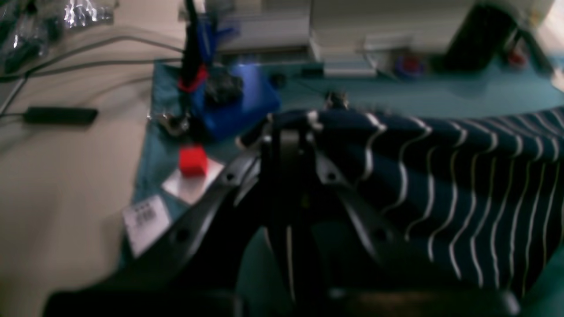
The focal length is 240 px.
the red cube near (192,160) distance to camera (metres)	0.335
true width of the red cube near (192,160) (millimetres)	37
